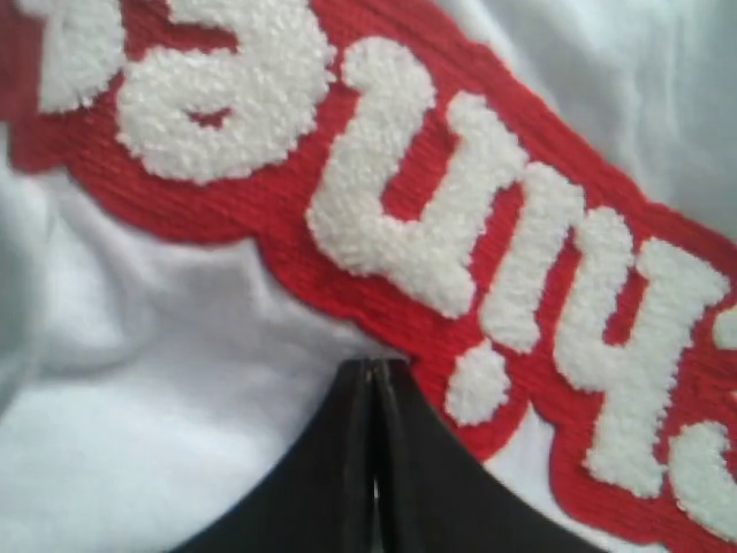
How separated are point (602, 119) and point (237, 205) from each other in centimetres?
10.0

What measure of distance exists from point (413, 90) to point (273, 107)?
3.4 cm

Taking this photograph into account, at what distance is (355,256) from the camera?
12.5 centimetres

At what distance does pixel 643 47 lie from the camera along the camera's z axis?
152 mm

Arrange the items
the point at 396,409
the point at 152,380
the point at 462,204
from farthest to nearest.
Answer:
1. the point at 462,204
2. the point at 152,380
3. the point at 396,409

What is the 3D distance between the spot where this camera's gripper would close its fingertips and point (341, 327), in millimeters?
17

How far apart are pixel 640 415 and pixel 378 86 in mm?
114

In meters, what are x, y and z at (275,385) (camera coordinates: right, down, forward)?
(-0.019, 0.029, 0.121)

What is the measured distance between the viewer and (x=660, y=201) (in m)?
0.161

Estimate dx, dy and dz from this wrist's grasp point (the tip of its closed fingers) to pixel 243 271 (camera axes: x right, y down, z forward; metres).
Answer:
(-0.027, -0.028, -0.002)

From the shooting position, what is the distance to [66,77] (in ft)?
0.351

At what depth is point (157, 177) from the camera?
0.112m

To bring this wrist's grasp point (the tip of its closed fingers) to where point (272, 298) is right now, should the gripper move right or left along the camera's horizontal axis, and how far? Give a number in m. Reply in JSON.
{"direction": "left", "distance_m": 0.022}

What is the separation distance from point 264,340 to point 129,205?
1.50 inches

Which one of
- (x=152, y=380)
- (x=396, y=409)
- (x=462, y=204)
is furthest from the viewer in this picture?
(x=462, y=204)

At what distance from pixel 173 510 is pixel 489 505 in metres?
0.070

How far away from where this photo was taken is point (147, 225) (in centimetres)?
11.2

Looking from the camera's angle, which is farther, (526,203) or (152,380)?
(526,203)

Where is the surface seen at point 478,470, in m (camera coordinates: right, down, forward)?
(0.015, 0.030, 0.077)

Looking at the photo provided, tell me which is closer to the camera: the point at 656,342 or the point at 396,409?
the point at 396,409

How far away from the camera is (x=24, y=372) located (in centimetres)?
10.5

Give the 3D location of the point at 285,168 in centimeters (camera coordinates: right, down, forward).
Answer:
(-1.7, -1.8, 12.2)

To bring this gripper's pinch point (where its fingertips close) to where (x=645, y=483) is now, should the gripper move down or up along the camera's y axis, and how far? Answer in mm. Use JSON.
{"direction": "down", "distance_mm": 32}

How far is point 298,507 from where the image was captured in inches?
2.65

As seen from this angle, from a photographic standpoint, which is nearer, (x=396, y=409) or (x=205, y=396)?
(x=396, y=409)

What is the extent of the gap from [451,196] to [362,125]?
28mm

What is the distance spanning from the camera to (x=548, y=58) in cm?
14.6
